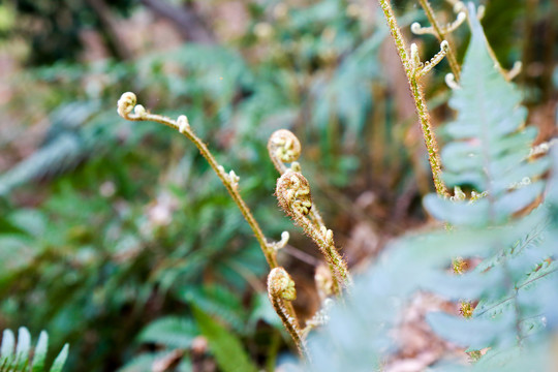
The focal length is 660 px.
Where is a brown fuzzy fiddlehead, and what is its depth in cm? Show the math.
Location: (300, 213)
Edges: (283, 174), (346, 285)
Apparent size = √((346 - 283)² + (285 - 174)²) = 128 px
Real size ≈ 6.9 cm
Depth = focal length · real size / apparent size = 660 · 6.9 / 128 = 35.6 cm
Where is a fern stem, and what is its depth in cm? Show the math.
Location: (211, 160)
Edges: (130, 92), (277, 266)
Apparent size = √((277 - 130)² + (266 - 92)²) = 228 px
Real size ≈ 13.0 cm
Depth = focal length · real size / apparent size = 660 · 13.0 / 228 = 37.6 cm
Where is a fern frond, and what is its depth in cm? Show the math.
Location: (487, 143)
Edges: (472, 6), (491, 223)
Apparent size = √((491 - 472)² + (223 - 6)²) = 218 px
Real size ≈ 9.8 cm
Depth = focal length · real size / apparent size = 660 · 9.8 / 218 = 29.7 cm
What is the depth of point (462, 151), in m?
0.296
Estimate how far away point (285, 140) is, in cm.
42.2
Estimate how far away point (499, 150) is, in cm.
29.6
